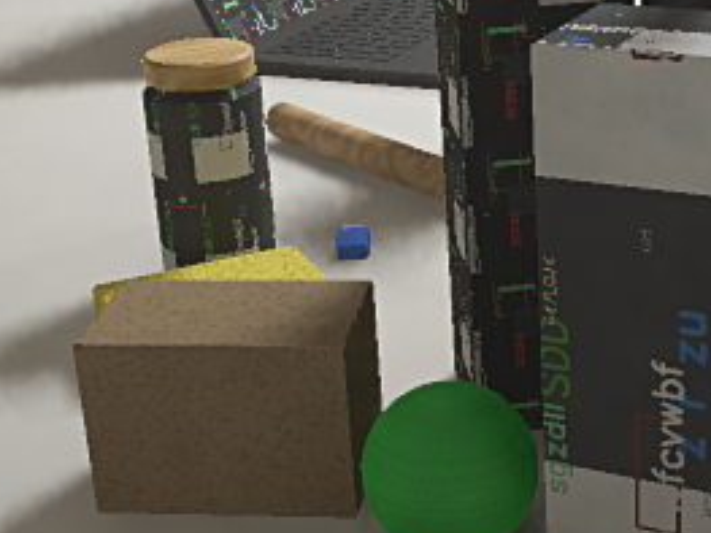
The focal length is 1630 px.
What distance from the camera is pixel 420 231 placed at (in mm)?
944

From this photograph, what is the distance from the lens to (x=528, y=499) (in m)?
0.598

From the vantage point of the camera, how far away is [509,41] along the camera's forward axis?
0.642 meters

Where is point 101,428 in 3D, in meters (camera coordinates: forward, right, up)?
(0.656, -0.100, -0.064)

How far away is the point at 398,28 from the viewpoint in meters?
1.353

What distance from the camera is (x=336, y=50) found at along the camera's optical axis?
1301 millimetres

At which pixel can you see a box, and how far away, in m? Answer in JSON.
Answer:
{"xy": [231, 396], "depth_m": 0.639}

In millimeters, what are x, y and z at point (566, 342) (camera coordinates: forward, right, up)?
(558, 73, -26)

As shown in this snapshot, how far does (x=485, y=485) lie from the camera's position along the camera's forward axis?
0.582m

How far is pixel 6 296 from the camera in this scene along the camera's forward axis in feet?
2.944

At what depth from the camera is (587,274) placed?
1.785ft
